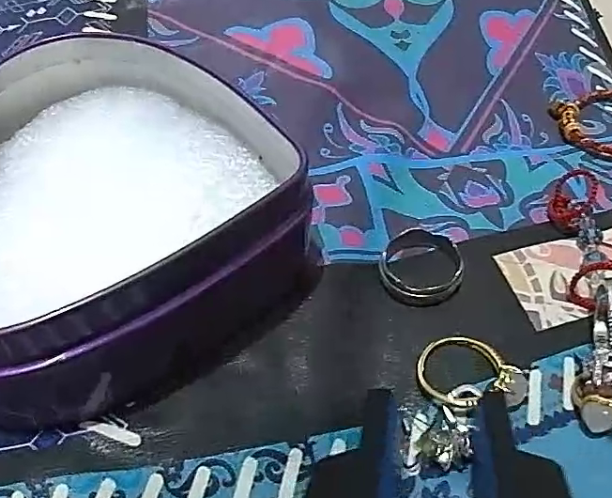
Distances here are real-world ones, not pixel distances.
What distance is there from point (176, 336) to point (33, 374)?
0.030 meters

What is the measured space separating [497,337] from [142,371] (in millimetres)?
82

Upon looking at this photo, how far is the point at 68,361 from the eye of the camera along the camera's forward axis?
0.100m

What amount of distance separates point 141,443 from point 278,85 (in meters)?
0.122

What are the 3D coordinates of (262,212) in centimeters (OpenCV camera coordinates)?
(-0.9, -0.7, 11.2)

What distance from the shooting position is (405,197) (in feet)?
0.536

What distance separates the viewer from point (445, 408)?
4.75 inches

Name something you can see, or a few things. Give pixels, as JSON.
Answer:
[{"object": "gold ring", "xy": [460, 376]}]

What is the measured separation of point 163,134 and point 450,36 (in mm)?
121

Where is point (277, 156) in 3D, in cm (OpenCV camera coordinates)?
(-0.6, -2.0, 12.3)

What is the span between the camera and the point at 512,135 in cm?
19.1

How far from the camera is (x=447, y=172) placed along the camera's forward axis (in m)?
0.173

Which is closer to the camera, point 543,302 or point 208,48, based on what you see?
point 543,302

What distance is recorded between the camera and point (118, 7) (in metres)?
0.201

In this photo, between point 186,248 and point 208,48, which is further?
point 208,48

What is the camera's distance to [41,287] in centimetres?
11.0

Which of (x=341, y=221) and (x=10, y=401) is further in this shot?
(x=341, y=221)

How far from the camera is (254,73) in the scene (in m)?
0.188
